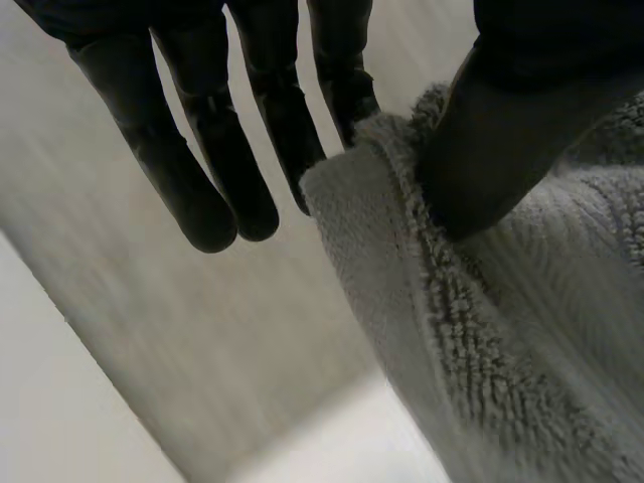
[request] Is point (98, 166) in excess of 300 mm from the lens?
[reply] Yes.
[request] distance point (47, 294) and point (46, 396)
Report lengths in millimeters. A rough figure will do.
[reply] I'd say 173 mm.
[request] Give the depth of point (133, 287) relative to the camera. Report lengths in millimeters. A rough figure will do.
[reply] It's 573 mm away.
